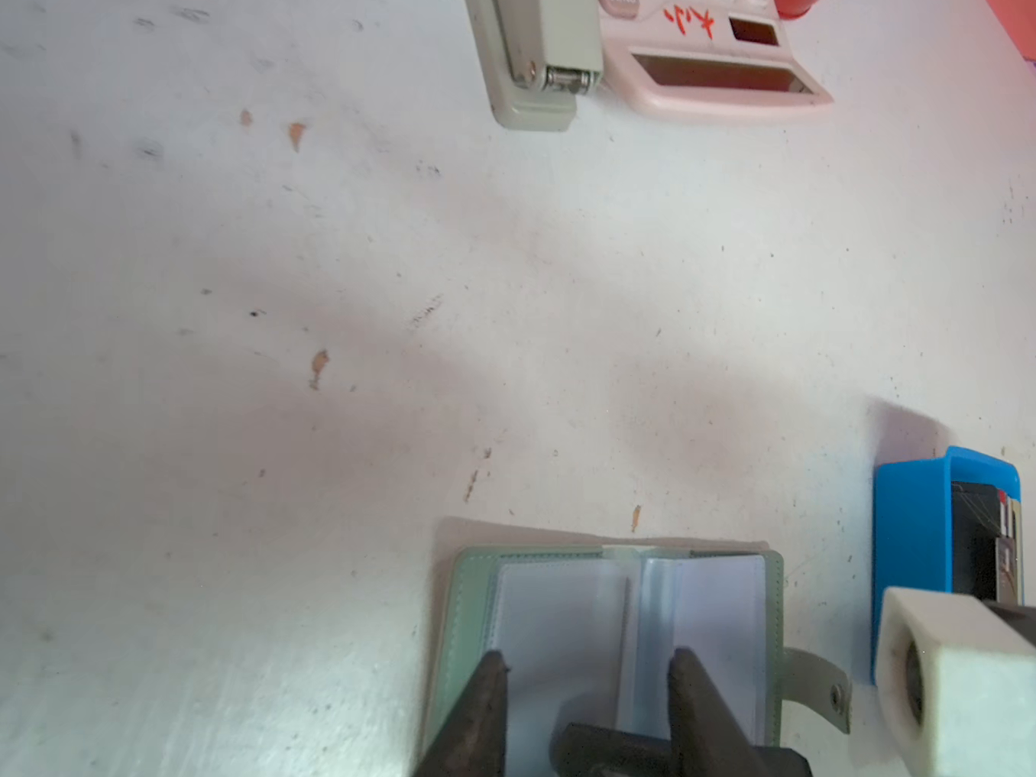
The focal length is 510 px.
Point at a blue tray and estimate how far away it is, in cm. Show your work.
Position in the image: (911, 544)
Edge pixels: (873, 556), (1020, 551)
Apparent size = √((1020 − 873)² + (556 − 551)²) = 147 px
Actual size ≈ 7.9 cm
Distance = focal length × actual size ÷ apparent size = 510 × 7.9 ÷ 147 = 27.4 cm
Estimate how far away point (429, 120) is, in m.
0.170
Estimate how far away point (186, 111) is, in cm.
13.5
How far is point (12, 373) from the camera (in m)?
0.113
